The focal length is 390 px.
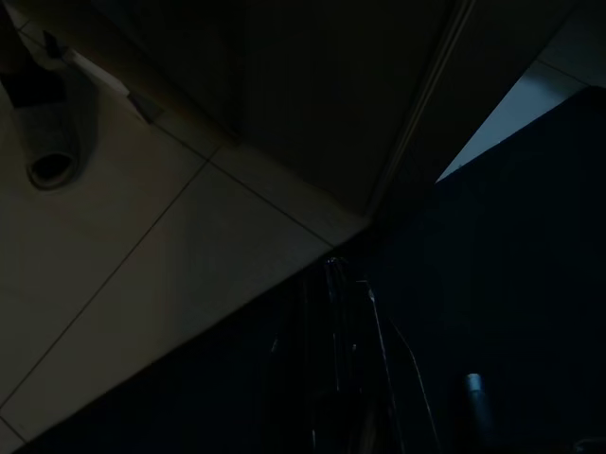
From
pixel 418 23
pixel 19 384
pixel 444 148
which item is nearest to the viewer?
pixel 418 23

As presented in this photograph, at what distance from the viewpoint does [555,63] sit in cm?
84.8

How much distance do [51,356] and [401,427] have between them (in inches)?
32.84

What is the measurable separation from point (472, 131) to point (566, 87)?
2.220 feet

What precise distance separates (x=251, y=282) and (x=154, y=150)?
1.176ft

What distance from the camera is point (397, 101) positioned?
0.376 metres

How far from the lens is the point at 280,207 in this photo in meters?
0.784

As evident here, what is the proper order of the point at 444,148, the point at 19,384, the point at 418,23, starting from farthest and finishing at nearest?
1. the point at 19,384
2. the point at 444,148
3. the point at 418,23

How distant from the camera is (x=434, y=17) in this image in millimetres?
270

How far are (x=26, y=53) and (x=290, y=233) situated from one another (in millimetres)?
670

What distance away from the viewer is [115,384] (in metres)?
0.686

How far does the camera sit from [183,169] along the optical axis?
81.2cm

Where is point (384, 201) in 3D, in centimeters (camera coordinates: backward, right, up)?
(-61.2, 12.3, 3.9)

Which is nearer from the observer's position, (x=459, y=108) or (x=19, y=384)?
(x=459, y=108)

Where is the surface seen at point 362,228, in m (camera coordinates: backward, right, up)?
(-0.763, 0.108, -0.004)

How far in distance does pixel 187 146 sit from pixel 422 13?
65.1 centimetres

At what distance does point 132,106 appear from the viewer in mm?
777

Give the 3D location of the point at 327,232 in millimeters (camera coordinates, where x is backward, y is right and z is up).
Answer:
(-765, 39, -11)

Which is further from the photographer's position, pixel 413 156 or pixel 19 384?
pixel 19 384

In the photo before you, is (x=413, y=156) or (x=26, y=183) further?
(x=26, y=183)

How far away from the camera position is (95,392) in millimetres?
689

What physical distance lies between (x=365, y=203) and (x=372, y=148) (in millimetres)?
203

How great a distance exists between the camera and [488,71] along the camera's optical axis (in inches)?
11.05
